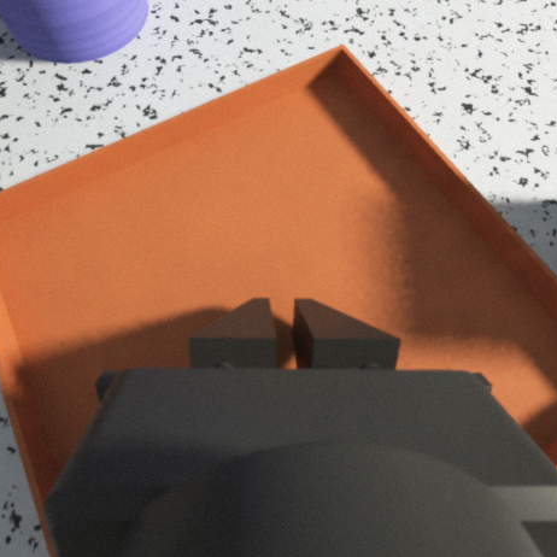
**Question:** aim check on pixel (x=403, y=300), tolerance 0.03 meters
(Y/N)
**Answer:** N

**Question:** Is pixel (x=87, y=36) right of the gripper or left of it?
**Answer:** left

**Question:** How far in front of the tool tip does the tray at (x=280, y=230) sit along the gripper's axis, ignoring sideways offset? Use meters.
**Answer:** 0.029 meters

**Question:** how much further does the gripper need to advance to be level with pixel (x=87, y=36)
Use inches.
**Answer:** 3.7 inches

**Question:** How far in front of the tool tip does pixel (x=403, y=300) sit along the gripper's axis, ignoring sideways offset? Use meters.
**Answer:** 0.008 meters

